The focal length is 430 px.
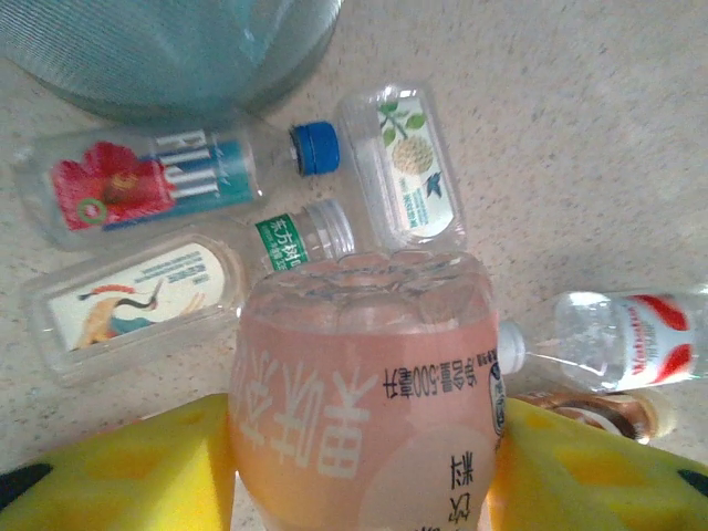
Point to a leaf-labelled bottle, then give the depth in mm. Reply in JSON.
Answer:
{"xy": [404, 167], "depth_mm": 234}

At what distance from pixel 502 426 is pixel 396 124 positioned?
190mm

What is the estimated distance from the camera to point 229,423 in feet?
0.280

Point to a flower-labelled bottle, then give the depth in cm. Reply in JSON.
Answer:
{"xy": [144, 183], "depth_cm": 21.1}

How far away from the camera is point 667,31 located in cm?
35.1

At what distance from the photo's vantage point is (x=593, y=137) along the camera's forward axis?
328mm

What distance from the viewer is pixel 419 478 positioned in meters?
0.068

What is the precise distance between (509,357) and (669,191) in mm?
215

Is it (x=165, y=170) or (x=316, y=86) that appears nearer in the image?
(x=165, y=170)

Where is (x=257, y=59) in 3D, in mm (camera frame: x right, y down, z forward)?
(-50, -106, 220)

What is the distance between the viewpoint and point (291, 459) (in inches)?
2.78

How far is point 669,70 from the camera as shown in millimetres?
348

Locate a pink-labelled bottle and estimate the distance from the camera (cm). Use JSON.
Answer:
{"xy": [365, 375], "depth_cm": 6.8}

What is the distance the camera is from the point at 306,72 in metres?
0.279

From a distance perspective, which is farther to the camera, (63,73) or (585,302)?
(585,302)

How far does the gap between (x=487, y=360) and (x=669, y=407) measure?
294 mm

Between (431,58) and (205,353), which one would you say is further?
(431,58)

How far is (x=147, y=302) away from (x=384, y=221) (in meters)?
0.126

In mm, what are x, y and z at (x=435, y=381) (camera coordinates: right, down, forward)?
(13, 19, 69)

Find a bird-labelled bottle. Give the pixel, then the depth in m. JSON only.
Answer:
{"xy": [132, 299], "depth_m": 0.202}

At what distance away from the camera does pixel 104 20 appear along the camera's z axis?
0.541 ft
